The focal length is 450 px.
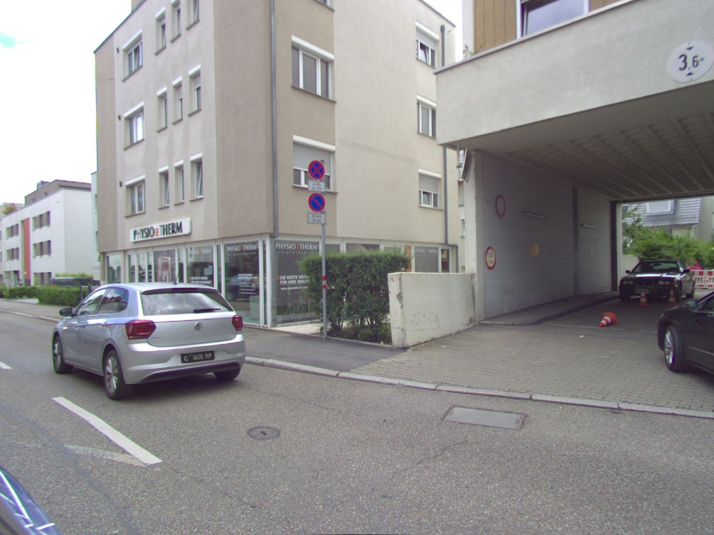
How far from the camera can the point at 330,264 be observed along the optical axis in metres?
9.41

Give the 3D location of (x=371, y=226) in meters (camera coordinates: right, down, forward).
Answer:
(0.47, -1.34, 14.85)

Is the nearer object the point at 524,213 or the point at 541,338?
the point at 541,338

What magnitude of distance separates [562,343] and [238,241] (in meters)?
9.01

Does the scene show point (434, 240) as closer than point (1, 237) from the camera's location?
Yes

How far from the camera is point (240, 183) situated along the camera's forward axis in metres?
12.7

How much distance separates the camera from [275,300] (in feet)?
39.5

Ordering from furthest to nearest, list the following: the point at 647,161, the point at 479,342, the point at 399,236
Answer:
the point at 399,236 > the point at 647,161 > the point at 479,342

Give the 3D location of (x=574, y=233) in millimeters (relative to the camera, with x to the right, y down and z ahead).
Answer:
(7522, -1130, 15259)

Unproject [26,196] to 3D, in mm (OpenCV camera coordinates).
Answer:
(-41221, -8549, 55986)

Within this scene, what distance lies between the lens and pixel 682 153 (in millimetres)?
11018

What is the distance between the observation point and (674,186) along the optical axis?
15.6 meters

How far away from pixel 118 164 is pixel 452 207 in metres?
14.4

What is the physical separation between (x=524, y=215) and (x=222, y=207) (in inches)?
342

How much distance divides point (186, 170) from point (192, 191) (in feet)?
2.54

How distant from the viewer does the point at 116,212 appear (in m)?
19.3

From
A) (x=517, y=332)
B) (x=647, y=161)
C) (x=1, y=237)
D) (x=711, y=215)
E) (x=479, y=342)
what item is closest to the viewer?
(x=479, y=342)

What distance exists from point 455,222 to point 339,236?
7001 millimetres

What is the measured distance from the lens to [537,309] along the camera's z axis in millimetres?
11933

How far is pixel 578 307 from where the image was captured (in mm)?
12315

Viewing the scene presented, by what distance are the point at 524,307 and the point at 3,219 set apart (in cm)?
7047

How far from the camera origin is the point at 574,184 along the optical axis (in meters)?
15.0

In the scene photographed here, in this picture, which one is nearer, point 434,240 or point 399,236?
point 399,236
